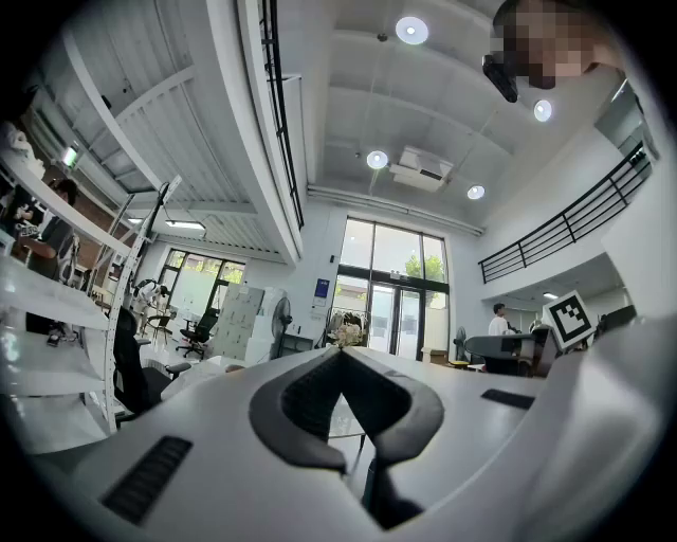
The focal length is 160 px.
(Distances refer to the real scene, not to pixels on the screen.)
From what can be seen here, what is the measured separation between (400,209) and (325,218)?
7.780ft

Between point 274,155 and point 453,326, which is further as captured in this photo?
point 453,326

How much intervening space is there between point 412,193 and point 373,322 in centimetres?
442.3

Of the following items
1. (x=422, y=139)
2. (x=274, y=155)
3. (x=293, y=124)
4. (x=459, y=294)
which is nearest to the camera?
(x=274, y=155)

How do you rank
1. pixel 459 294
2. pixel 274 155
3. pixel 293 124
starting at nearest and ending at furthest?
pixel 274 155, pixel 293 124, pixel 459 294

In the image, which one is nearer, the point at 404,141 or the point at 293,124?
the point at 293,124

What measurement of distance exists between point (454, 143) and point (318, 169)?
3.98m

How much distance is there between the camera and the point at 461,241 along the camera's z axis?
4933 millimetres

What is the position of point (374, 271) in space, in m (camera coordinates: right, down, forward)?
(1.017, 0.015, 4.451)

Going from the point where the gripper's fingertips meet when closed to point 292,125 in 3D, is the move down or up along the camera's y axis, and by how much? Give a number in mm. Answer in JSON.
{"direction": "up", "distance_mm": 2975}

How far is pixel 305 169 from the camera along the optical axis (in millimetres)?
3968

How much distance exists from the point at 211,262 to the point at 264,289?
2.42 metres

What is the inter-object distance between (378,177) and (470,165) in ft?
9.51

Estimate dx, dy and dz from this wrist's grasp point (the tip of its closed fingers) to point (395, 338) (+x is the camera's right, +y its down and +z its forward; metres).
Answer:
(1.470, 1.722, 3.800)

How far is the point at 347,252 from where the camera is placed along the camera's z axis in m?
4.57

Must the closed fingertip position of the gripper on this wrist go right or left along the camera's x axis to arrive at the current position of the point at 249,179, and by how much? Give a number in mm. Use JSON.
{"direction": "left", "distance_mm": 1009}

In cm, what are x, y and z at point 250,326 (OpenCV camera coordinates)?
(-187.8, 117.8, 303.6)

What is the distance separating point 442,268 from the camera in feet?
15.78

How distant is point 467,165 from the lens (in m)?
3.48

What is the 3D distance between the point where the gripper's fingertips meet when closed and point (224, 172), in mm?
2630

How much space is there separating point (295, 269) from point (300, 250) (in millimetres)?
554

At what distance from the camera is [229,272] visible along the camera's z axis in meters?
4.13

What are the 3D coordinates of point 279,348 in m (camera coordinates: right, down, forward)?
(-1.087, 1.433, 2.675)

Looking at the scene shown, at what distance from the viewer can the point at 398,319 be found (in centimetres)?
408.6

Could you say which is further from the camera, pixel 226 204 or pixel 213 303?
pixel 213 303

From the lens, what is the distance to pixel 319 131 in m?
3.46

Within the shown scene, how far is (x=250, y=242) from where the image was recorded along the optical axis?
372.6cm
